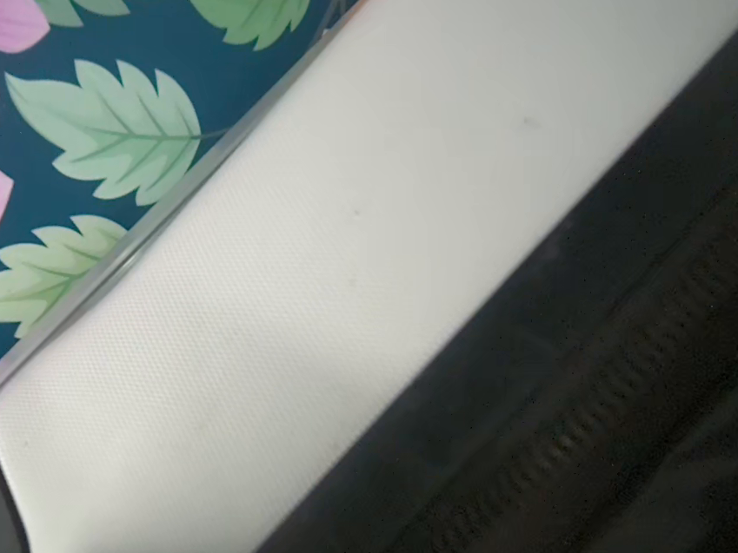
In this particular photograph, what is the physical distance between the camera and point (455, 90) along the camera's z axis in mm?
105

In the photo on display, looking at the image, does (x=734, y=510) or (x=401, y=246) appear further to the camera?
(x=734, y=510)

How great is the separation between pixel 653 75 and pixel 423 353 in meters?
0.05

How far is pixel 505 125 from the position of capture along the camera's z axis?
0.10m

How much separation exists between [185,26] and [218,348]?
0.14 meters

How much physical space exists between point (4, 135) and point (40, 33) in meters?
0.03

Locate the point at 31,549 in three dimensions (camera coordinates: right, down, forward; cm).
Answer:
(-5.8, 4.5, 8.8)

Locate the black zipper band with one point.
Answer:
(558, 444)

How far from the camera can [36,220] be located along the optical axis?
176 millimetres

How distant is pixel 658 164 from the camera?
0.09 metres

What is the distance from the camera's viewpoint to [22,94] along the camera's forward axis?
0.17 metres

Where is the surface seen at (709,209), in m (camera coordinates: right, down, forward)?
(0.041, -0.007, 0.091)

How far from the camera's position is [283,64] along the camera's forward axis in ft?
0.73

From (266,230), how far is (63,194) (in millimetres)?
116

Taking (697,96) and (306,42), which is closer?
(697,96)

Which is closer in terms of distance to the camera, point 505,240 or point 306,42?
point 505,240

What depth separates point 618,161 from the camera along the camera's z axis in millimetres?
94

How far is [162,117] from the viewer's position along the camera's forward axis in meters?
0.20
